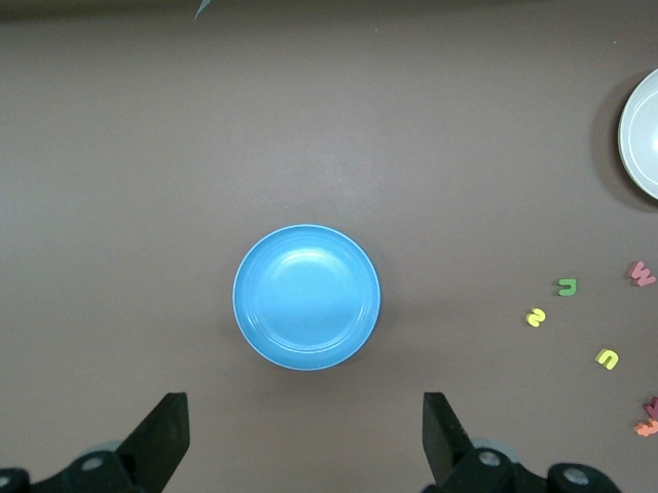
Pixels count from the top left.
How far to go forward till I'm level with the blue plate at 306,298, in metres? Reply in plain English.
In the pointing direction, the distance still to close between the jaws and the blue plate at 306,298 is 0.386 metres.
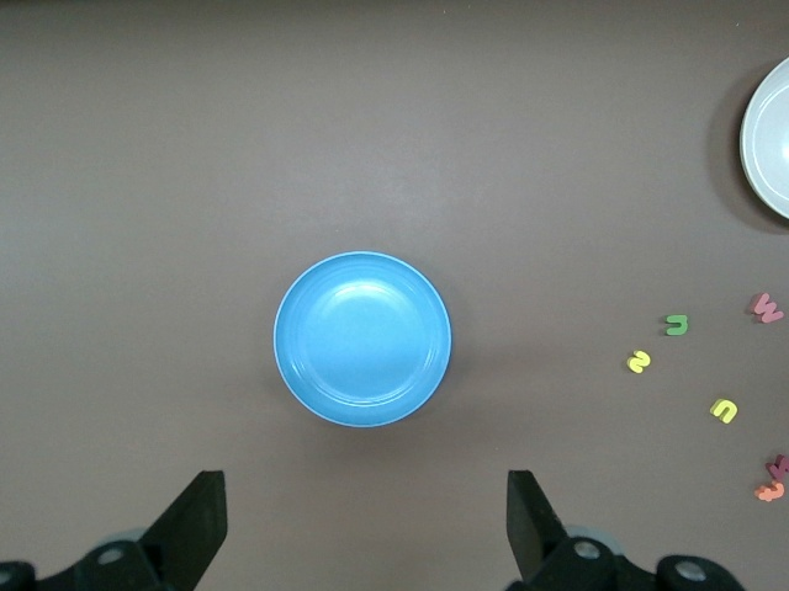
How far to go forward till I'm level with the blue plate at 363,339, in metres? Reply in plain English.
In the pointing direction, the distance still to close between the jaws and the blue plate at 363,339 is 0.385 metres.
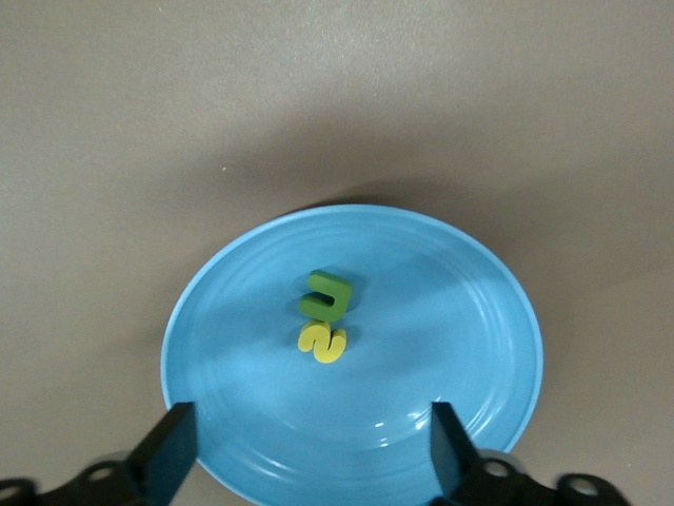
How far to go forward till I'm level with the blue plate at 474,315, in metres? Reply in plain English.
In the pointing direction, the distance still to close between the jaws and the blue plate at 474,315 is 0.054 metres.
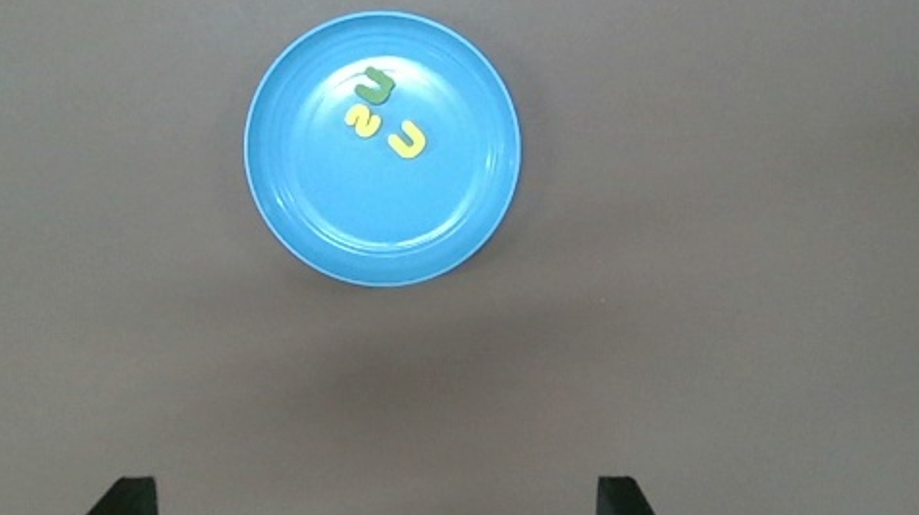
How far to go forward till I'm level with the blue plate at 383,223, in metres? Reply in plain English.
In the pointing direction, the distance still to close between the jaws and the blue plate at 383,223 is 0.398 metres.
